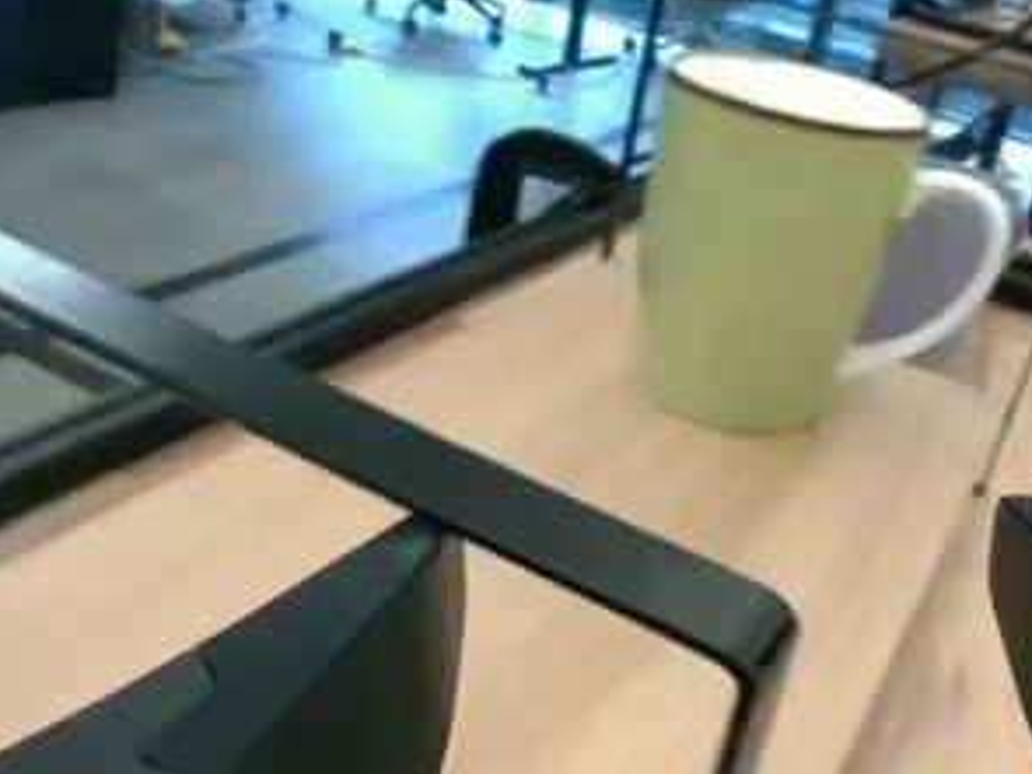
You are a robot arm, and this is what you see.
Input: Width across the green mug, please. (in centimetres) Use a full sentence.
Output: Edge to edge, the green mug spans 12.2 cm.
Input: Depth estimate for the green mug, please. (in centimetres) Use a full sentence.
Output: In this image, the depth of the green mug is roughly 37.0 cm.
